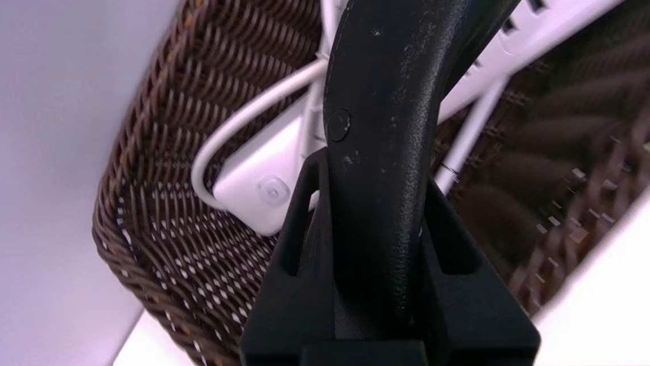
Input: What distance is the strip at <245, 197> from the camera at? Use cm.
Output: about 21.1 centimeters
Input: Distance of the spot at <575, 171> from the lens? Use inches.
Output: about 5.0 inches
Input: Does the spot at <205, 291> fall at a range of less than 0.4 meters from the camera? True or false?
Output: true
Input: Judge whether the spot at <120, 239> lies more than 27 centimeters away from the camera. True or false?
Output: false
